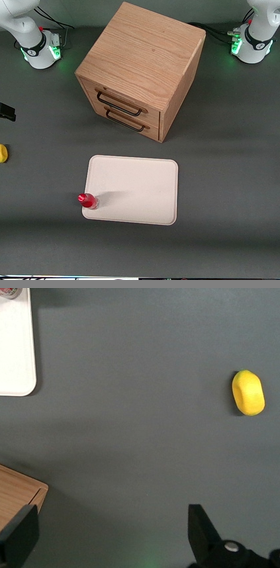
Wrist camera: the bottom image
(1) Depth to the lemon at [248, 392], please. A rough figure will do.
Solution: About 441 mm.
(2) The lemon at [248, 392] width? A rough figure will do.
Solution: About 51 mm.
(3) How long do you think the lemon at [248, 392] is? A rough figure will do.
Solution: About 83 mm.
